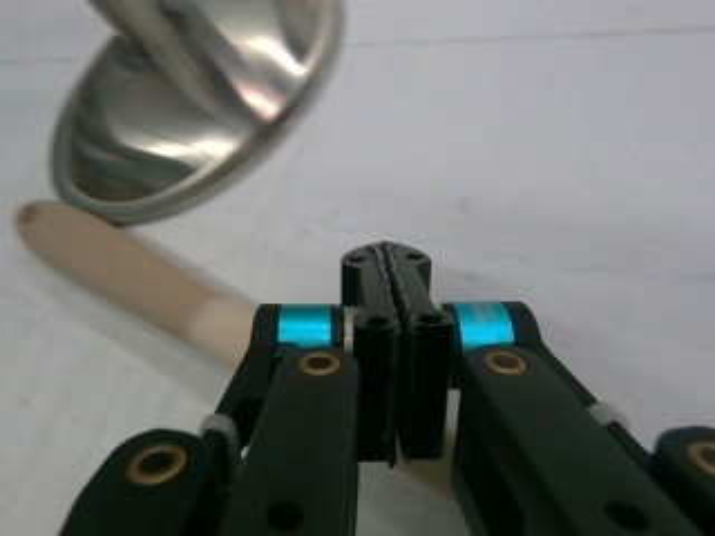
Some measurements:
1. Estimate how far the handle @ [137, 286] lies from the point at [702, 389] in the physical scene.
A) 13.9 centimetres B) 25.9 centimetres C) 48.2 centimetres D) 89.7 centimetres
A
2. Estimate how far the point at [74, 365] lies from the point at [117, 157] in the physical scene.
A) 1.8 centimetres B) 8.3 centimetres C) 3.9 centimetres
B
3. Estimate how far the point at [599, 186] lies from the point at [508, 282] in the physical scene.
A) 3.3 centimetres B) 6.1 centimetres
A
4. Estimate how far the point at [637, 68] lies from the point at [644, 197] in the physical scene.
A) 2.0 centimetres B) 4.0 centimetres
B
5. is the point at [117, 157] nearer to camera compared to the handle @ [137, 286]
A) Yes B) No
B
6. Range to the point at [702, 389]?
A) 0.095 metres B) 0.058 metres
A
